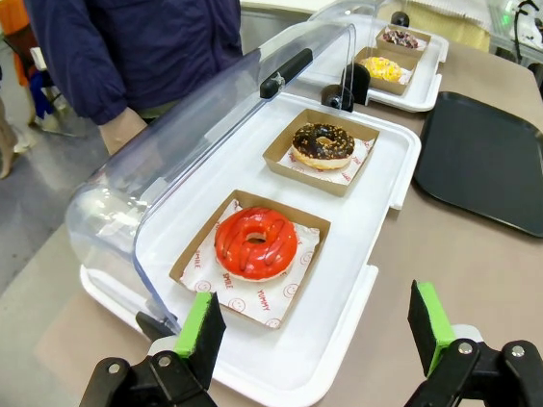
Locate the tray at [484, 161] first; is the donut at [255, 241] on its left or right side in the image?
Left

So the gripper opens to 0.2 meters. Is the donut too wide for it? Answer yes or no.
No

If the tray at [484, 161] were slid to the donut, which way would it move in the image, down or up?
Down

